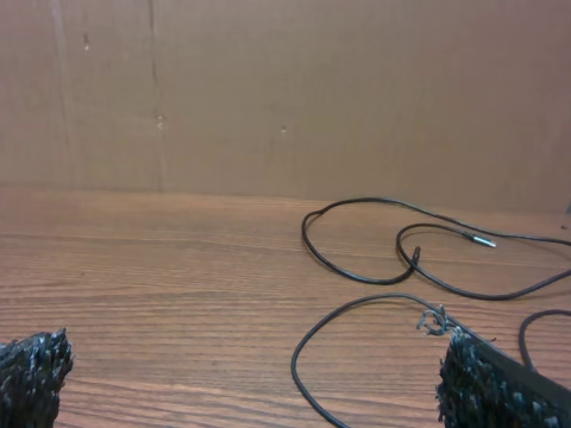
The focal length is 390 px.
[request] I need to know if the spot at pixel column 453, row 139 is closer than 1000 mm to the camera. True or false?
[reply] True.
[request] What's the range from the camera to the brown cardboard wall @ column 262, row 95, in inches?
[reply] 22.4 in.
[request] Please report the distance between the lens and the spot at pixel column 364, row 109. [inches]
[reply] 22.9 in.
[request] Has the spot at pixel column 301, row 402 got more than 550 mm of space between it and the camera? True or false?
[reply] False.
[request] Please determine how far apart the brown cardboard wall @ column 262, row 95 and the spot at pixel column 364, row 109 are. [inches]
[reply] 6.0 in.
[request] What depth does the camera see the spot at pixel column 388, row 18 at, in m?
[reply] 0.530 m.
